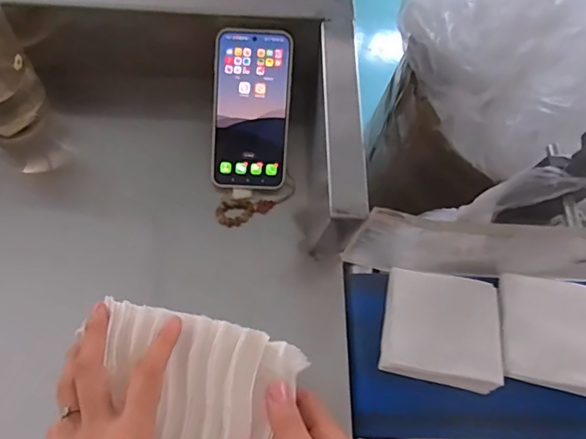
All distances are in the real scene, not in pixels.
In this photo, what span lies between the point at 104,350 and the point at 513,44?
754 millimetres

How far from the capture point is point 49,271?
0.49 meters

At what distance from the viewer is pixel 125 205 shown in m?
0.52

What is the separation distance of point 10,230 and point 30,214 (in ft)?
0.08

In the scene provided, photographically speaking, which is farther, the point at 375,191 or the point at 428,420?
the point at 375,191

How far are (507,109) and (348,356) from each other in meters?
0.54

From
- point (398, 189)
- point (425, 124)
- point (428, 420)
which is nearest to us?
point (428, 420)

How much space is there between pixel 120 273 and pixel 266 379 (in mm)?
197

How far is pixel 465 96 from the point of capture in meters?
0.85

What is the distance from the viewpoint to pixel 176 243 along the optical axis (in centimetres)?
50.6

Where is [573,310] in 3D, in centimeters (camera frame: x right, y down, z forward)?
(26.1, 8.6, 51.6)

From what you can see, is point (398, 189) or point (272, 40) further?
point (398, 189)

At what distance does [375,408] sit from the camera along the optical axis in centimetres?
46.4

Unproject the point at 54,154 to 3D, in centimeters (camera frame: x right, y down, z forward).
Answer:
(-25.3, -6.8, 52.0)

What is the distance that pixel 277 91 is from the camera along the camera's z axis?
1.652 feet

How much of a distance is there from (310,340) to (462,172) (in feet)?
1.65

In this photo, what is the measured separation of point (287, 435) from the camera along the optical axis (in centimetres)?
35.3

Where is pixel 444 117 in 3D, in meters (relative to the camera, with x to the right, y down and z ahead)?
(0.249, -0.171, 0.880)

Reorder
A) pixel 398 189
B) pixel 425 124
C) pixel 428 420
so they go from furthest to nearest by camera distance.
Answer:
1. pixel 398 189
2. pixel 425 124
3. pixel 428 420

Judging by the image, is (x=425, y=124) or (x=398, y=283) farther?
(x=425, y=124)

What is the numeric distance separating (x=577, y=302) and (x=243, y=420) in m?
0.35

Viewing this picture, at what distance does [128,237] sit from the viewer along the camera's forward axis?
1.663 ft

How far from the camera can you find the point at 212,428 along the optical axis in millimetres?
357
